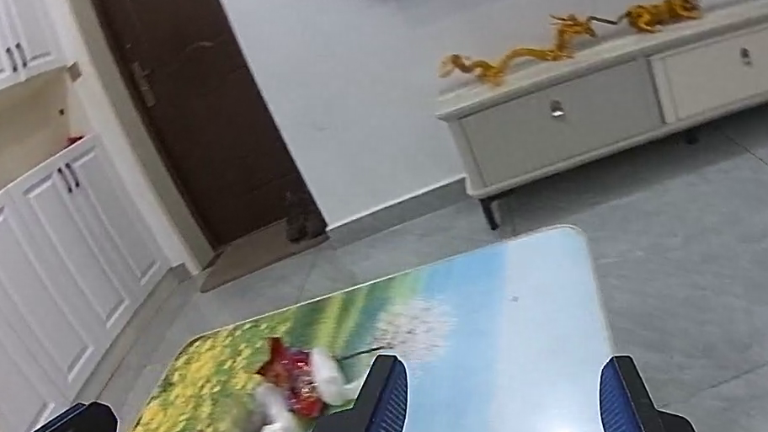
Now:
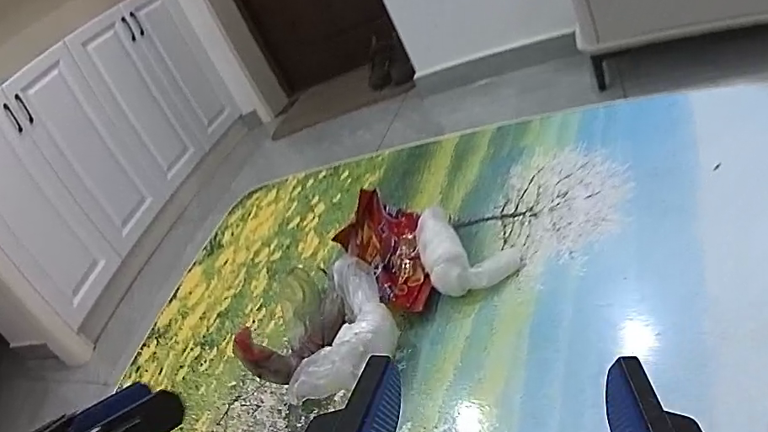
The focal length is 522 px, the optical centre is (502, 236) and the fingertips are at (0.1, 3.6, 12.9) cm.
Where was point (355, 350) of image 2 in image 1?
out of view
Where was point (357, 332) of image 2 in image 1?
[274, 429]
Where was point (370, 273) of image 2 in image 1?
[282, 393]
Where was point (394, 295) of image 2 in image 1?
[298, 407]
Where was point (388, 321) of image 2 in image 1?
[294, 423]
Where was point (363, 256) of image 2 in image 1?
[276, 382]
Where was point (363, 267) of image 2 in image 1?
[276, 389]
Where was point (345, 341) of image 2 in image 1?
out of view
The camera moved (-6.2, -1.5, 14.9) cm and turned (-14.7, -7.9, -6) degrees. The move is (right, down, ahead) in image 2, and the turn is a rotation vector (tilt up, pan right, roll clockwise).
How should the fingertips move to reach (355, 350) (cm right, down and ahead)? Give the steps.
Same point in image 1: out of view, so can't triangulate
Depth by eye ≈ 27.2 cm
Right of the camera ≈ -8.0 cm
Down from the camera ≈ 6.2 cm
From the fingertips = (right, down, depth) - fingertips = (-8.0, 6.2, 27.2) - (0.1, 3.6, 12.9) = (-8.1, 2.6, 14.3) cm
Would the fingertips close on that exact spot? no
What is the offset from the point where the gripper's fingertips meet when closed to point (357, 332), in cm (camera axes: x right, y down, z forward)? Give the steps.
Same point in image 1: (274, 429)
Lens distortion: too large to triangulate
Depth by eye ≈ 28.0 cm
Right of the camera ≈ -8.1 cm
Down from the camera ≈ 5.4 cm
From the fingertips = (right, down, depth) - fingertips = (-8.1, 5.4, 28.0) - (0.1, 3.6, 12.9) = (-8.2, 1.8, 15.1) cm
Would the fingertips close on that exact spot? no
